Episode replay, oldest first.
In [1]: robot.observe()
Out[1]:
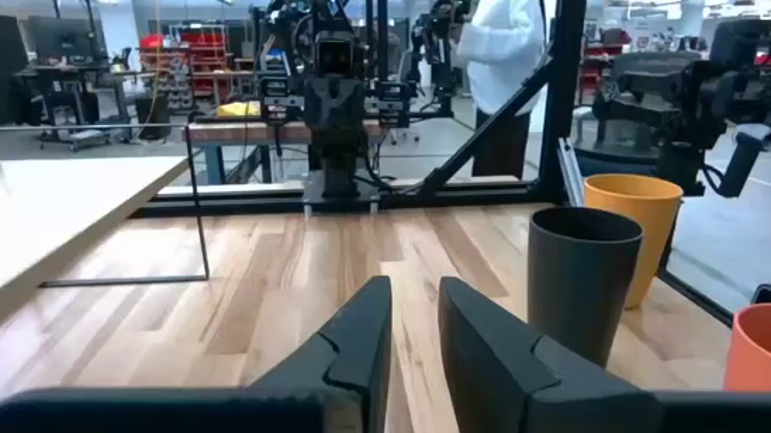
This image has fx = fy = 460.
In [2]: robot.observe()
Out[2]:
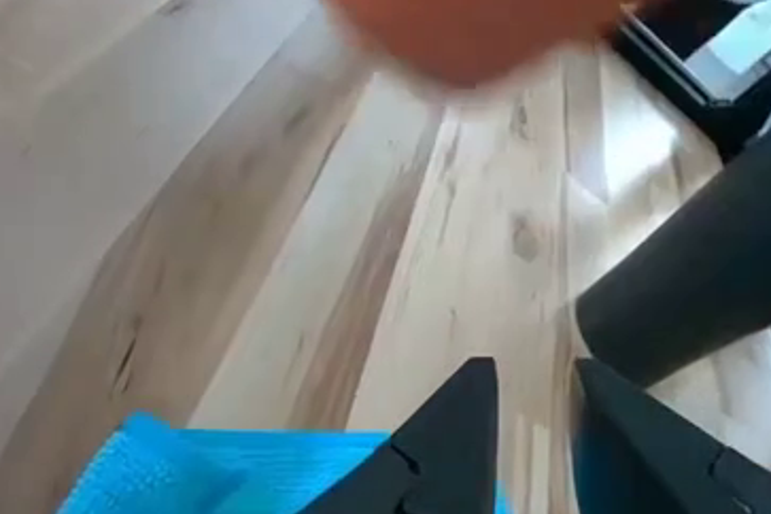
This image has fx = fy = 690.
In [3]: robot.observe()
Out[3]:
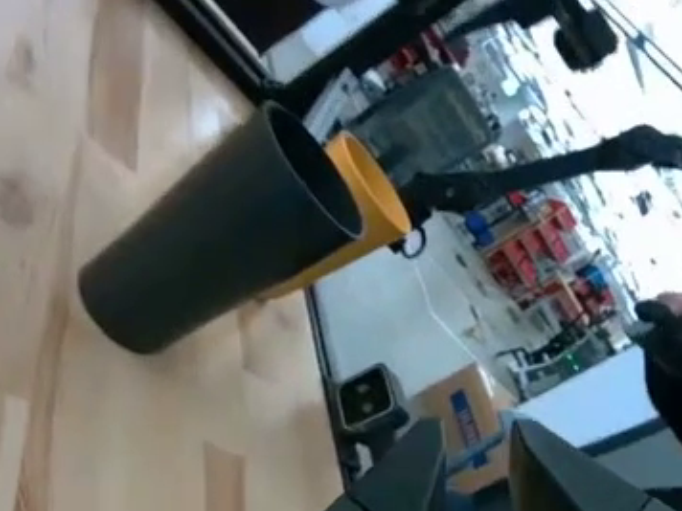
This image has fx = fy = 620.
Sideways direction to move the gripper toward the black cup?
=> left
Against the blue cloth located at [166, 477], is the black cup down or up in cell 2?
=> up
